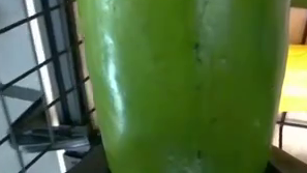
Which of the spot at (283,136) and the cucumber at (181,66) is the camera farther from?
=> the spot at (283,136)
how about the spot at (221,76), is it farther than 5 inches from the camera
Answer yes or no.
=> no
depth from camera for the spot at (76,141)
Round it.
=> 11 inches
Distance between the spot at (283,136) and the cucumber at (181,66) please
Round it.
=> 8 inches
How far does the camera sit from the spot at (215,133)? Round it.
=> 3 inches
